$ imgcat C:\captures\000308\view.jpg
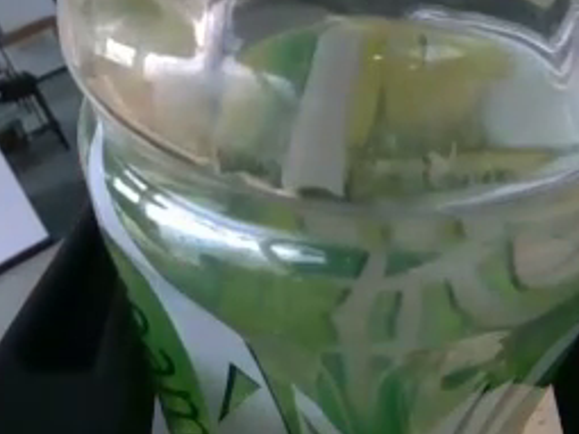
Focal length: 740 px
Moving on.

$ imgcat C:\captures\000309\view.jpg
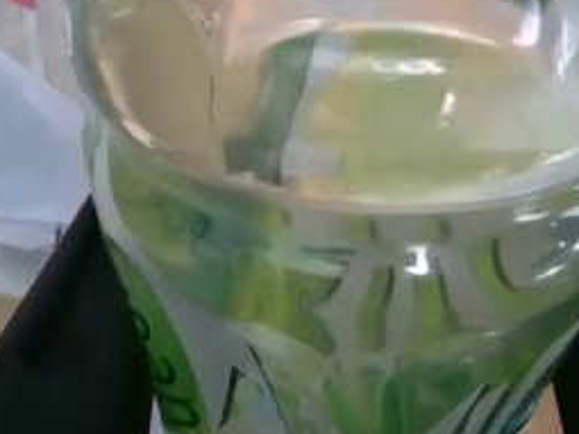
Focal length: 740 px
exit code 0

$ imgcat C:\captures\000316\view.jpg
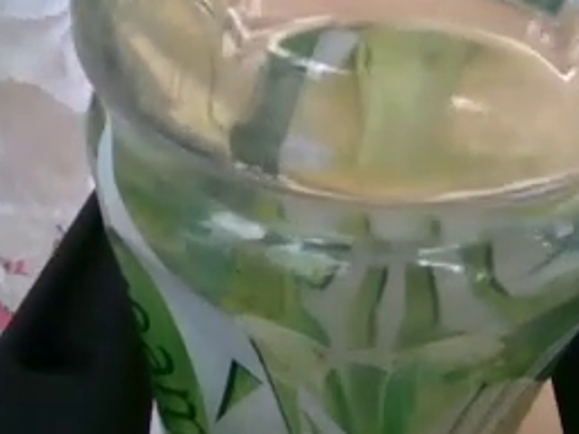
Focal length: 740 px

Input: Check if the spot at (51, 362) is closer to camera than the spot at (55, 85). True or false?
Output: true
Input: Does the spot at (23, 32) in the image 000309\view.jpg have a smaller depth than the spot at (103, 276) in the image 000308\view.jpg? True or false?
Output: false
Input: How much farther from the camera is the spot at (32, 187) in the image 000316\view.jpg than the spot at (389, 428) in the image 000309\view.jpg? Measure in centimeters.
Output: 33 cm
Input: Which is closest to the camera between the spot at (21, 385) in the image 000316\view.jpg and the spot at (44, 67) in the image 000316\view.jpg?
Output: the spot at (21, 385) in the image 000316\view.jpg
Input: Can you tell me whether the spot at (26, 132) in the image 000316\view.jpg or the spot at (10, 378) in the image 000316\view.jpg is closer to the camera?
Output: the spot at (10, 378) in the image 000316\view.jpg
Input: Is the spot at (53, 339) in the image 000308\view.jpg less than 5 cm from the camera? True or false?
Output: false
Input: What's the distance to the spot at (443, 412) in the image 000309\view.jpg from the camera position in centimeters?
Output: 8 cm
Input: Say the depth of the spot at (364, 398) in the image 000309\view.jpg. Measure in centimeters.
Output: 8 cm
